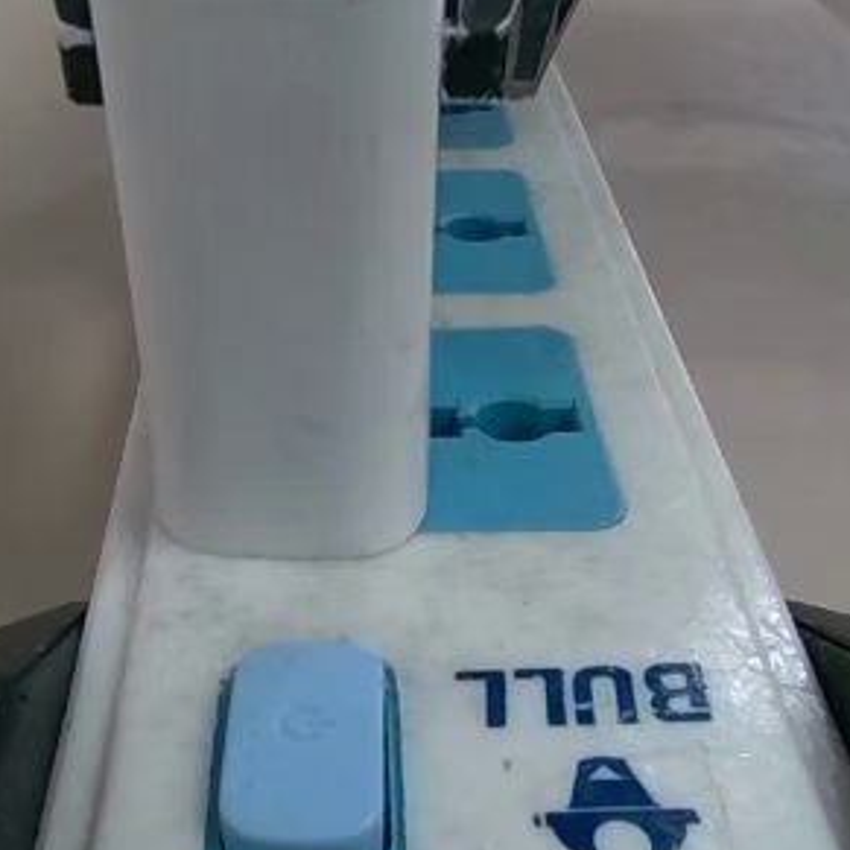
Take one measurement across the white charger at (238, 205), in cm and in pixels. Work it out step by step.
Physical size ~ 2.1 cm
Edges: (121, 205), (433, 205)
Size in pixels = 433 - 121 = 312 px
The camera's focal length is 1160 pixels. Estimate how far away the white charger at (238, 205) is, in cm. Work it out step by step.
Depth = focal length * physical size / size in pixels = 1160 * 2.1 / 312 = 7.8 cm
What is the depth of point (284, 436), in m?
0.086
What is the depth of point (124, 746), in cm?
7.9
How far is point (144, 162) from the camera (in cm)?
7.4
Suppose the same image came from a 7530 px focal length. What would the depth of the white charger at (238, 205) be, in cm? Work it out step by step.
Depth = focal length * physical size / size in pixels = 7530 * 2.1 / 312 = 50.7 cm
